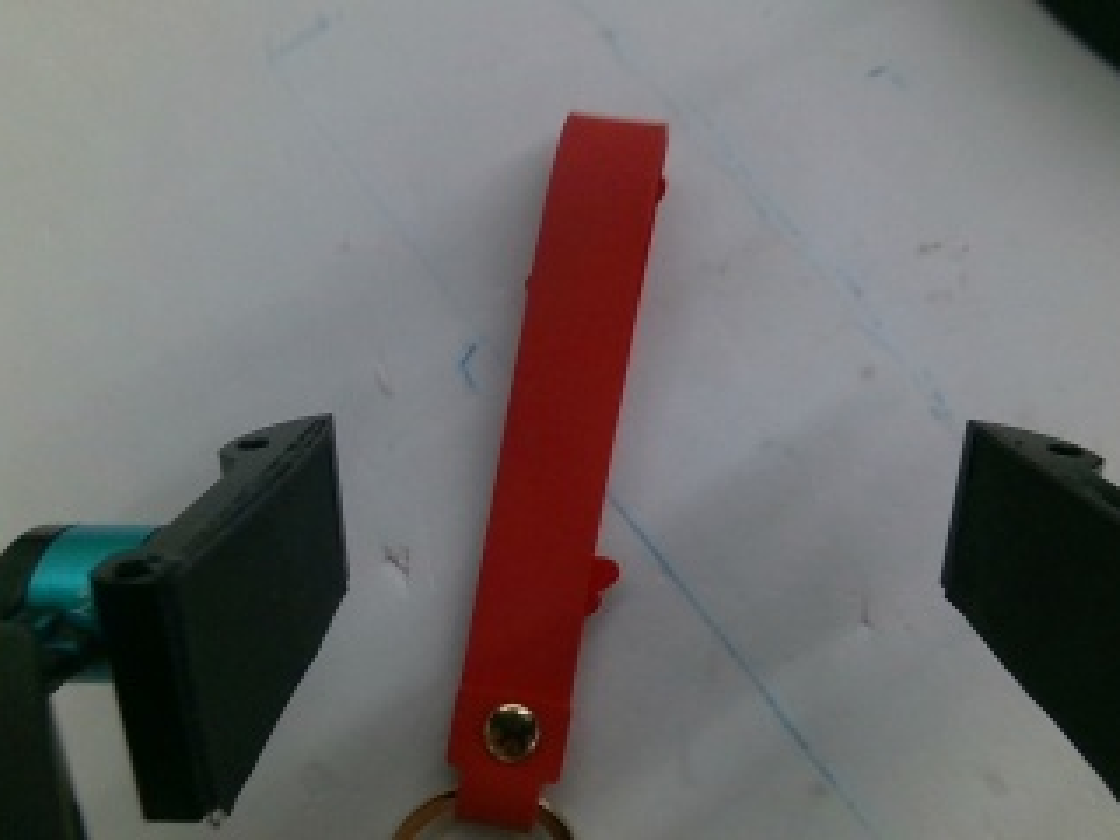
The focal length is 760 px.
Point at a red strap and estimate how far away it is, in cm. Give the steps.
Pixel: (540, 579)
Endpoints: (502, 462), (605, 480)
Span in the image = sqrt((605 - 502)^2 + (480 - 462)^2) = 105 px
Real span ≈ 1.6 cm
Distance = focal length * real span / span in the image = 760 * 1.6 / 105 = 11.6 cm
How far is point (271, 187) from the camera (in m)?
0.131
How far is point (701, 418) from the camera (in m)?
0.126
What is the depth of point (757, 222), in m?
0.134
